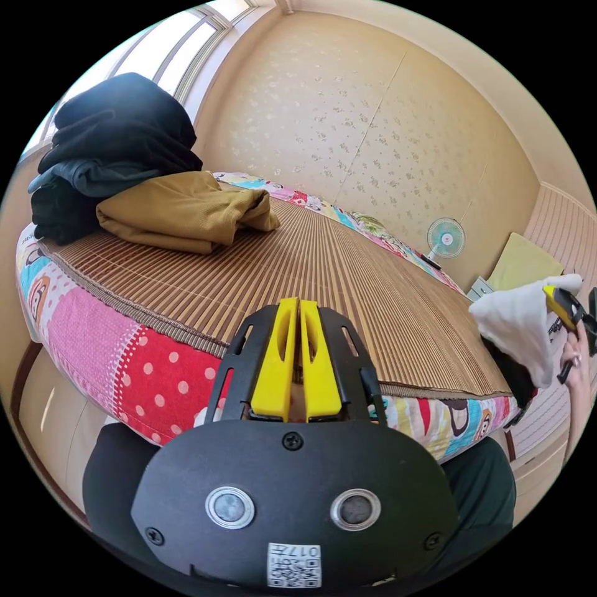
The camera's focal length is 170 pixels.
In this picture, how far from the camera is the spot at (181, 189)?
A) 20.7 cm B) 41.2 cm C) 29.2 cm
C
In this picture, how far from the camera is the spot at (451, 240)?
A) 37.3 cm B) 74.2 cm C) 147.6 cm
C
In this picture, how far from the camera is the spot at (175, 234)?
A) 10.2 cm B) 15.5 cm C) 23.6 cm D) 6.7 cm
C
In this picture, how far from the camera is the spot at (196, 257)?
A) 26.8 cm B) 54.2 cm C) 222.2 cm D) 109.8 cm
A
In this picture, how far from the camera is the spot at (354, 188)?
A) 171.0 cm B) 370.3 cm
A
In this picture, how far from the camera is the spot at (189, 211)?
A) 11.1 cm B) 24.1 cm
B
I'd like the distance from the camera to the spot at (337, 157).
A) 289.2 cm B) 78.5 cm C) 554.9 cm D) 150.7 cm
D
What's the 3D distance the spot at (337, 157) to the spot at (451, 240)?
A) 284.4 cm B) 159.1 cm
B
